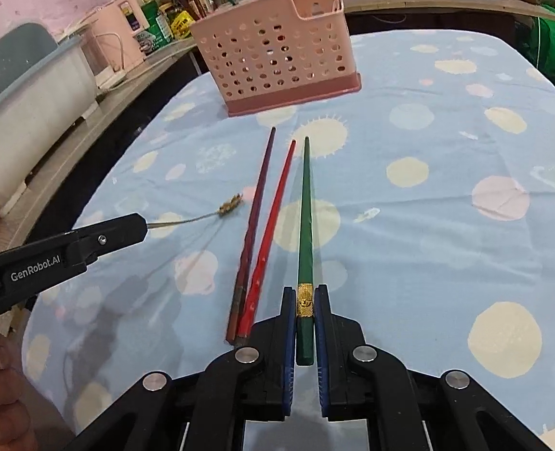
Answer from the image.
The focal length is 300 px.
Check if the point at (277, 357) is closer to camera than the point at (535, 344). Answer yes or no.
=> Yes.
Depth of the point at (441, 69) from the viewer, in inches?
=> 12.3
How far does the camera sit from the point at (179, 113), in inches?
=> 19.0
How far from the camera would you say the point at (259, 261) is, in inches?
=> 8.3
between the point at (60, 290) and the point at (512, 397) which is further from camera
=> point at (60, 290)
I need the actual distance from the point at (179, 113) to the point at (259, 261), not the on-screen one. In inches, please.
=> 15.2
